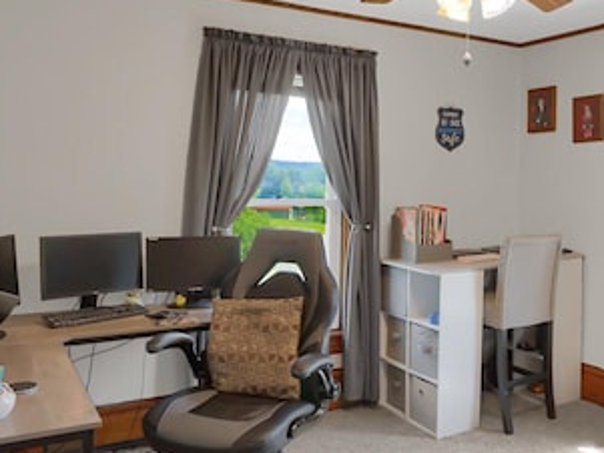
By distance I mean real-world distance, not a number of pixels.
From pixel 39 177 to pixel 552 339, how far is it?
311 centimetres

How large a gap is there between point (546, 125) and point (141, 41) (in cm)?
274

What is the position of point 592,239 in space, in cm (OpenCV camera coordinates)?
(194, 9, 404)

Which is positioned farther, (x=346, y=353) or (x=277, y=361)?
(x=346, y=353)

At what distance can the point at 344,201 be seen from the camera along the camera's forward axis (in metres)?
4.03

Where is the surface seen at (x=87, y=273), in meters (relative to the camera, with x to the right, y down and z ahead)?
(-1.04, 0.23, 3.40)

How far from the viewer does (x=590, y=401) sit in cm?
406

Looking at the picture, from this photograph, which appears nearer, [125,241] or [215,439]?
[215,439]

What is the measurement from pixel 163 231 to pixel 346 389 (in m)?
1.48

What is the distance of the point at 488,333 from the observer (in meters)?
4.39

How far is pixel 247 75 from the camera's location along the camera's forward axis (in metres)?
3.77

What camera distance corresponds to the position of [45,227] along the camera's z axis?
11.5 ft

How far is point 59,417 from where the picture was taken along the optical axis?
207cm

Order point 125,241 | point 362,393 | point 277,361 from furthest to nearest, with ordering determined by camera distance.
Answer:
point 362,393, point 125,241, point 277,361

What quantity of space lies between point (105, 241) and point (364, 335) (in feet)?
5.40

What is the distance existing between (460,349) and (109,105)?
2386 millimetres

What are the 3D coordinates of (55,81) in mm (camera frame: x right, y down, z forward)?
(-1236, -751, 3489)

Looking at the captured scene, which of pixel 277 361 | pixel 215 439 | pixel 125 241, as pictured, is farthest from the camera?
pixel 125 241

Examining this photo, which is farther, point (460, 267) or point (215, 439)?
point (460, 267)

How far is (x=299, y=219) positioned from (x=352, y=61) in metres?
1.06

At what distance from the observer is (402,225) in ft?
13.6

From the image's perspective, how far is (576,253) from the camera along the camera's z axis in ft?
13.6

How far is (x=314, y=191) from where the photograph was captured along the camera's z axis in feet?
13.7
